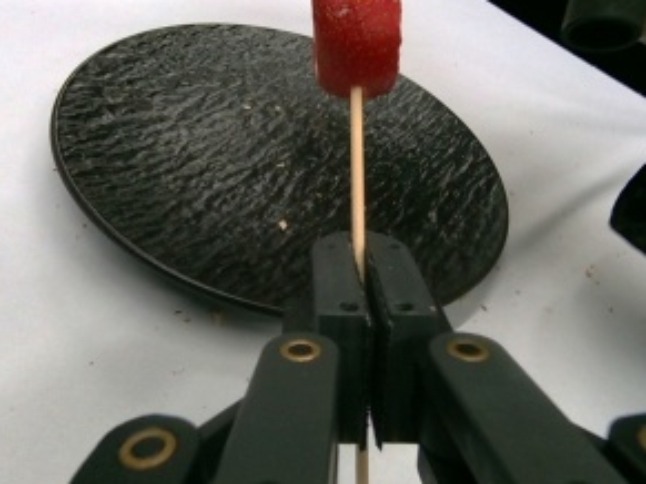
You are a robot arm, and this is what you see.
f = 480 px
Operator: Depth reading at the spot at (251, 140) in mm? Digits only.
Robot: 233
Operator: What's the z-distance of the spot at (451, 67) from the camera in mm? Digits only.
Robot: 387
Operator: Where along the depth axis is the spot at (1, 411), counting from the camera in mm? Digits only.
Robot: 132
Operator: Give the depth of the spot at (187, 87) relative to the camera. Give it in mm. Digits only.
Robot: 242
